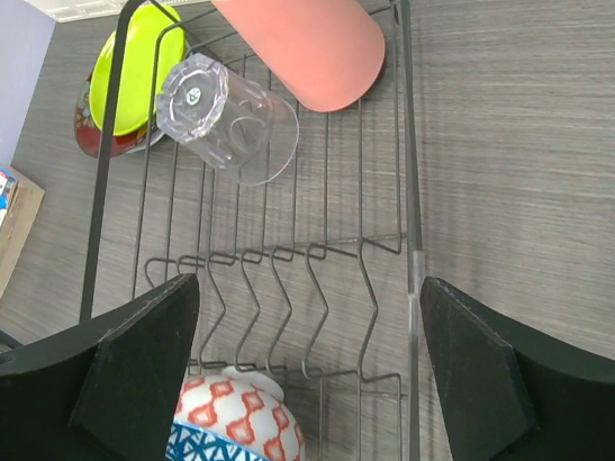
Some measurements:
Q: If you stretched a string from pixel [11, 51] straight to pixel [79, 220], how long would it be? (Unit: cm) Digits only.
A: 32.0
Q: Find the pink cup. Give the pixel, then the depth in cm. If something is missing from the image, reply "not visible".
A: [297, 27], 27.8cm
Q: Estimate depth: the bowl @ [241, 431]. (Unit: cm) Digits only. If something is missing from the image, reply "not visible".
A: 24.4
